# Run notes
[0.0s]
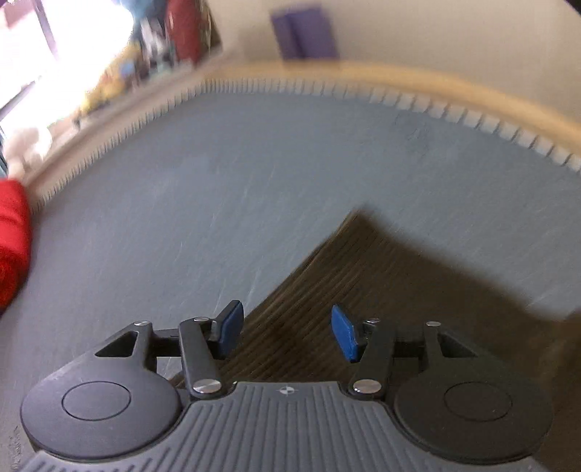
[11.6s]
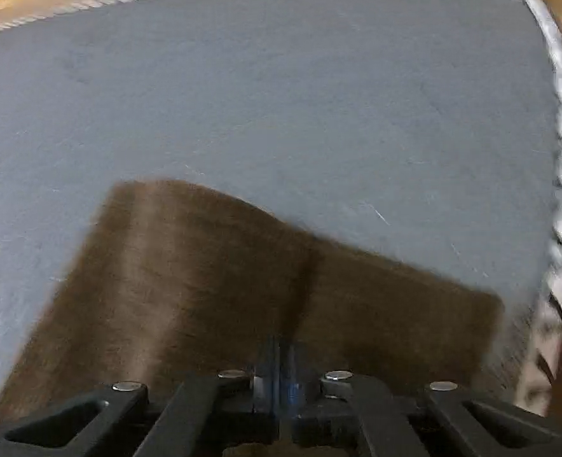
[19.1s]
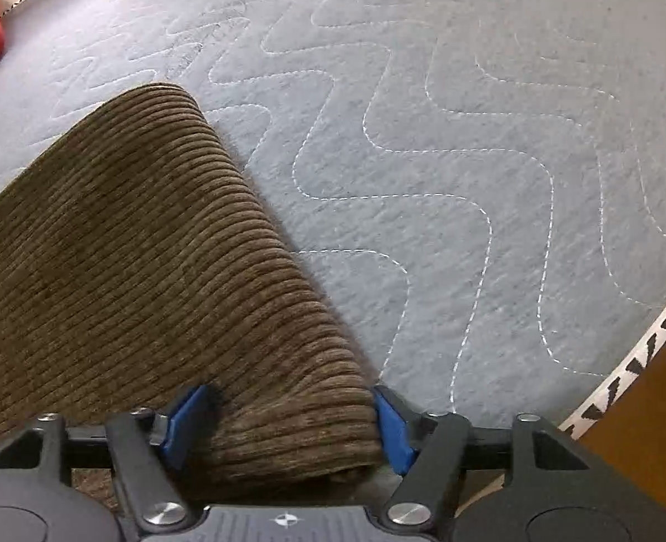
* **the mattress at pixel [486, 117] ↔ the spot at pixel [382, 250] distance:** 122 millimetres.
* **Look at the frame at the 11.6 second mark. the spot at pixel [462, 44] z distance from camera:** 295 millimetres.
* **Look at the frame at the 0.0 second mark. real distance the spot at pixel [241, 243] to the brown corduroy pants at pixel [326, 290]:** 121 millimetres.
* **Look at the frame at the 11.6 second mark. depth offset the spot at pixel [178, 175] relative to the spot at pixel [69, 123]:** -99 millimetres.
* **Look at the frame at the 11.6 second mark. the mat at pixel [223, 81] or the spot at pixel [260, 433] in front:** The spot at pixel [260, 433].
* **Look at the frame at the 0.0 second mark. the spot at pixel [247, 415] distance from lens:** 49 millimetres.
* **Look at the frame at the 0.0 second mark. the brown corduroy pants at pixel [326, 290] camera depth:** 172 millimetres.
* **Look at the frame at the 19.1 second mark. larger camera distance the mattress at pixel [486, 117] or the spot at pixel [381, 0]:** The spot at pixel [381, 0].
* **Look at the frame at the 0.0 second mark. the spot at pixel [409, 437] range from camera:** 41 millimetres.
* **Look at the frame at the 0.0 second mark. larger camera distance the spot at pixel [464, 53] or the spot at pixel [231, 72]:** The spot at pixel [231, 72].
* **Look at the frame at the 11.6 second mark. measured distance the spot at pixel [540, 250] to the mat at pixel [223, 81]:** 267 millimetres.
